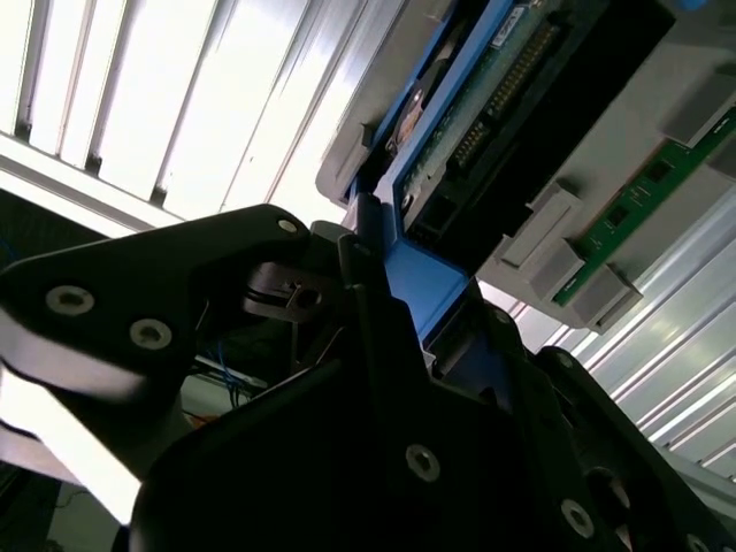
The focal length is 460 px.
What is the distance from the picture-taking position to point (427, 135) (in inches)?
5.46

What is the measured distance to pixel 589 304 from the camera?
282mm

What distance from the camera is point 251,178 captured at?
0.267 metres

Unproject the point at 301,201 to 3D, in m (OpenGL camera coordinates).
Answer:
(-0.039, 0.043, -0.274)

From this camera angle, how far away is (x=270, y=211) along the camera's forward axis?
112mm

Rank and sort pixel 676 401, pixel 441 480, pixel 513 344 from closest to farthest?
pixel 441 480, pixel 513 344, pixel 676 401

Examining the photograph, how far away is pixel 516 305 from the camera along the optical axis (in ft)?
1.004

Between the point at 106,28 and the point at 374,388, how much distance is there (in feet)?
0.815

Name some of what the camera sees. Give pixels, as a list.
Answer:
- disk (477, 104)

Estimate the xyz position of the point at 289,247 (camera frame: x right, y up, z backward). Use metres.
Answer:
(-0.018, 0.006, -0.104)

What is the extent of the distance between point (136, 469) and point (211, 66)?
8.90 inches

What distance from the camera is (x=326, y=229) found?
0.128 meters

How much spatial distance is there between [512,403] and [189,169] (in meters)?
0.237

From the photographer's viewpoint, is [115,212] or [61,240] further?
[61,240]

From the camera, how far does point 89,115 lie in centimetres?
25.0

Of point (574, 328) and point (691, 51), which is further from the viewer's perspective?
point (574, 328)

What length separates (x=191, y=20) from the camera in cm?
22.4

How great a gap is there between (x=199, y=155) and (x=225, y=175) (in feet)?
0.059
